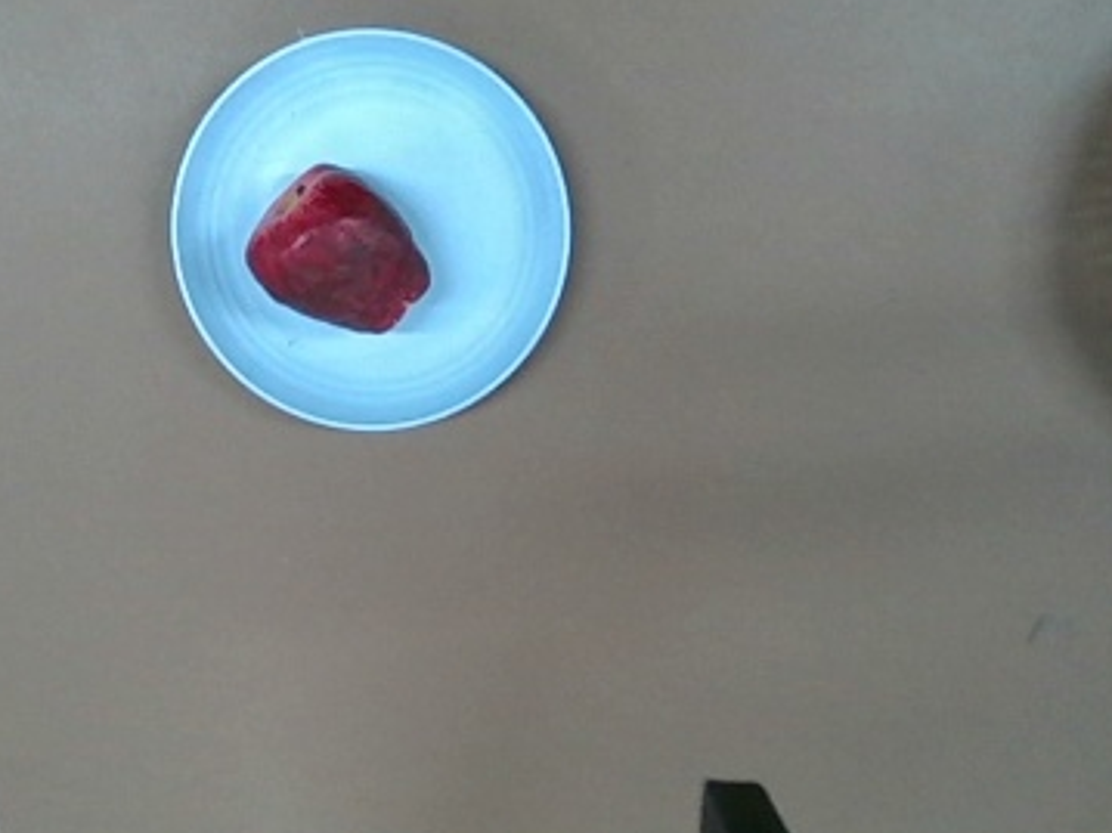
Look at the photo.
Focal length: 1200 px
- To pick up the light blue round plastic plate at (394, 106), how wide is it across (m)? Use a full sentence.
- The light blue round plastic plate at (394, 106) has a width of 0.197 m.
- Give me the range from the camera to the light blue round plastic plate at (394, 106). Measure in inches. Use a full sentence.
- Seen from the camera, the light blue round plastic plate at (394, 106) lies at a depth of 23.6 in.
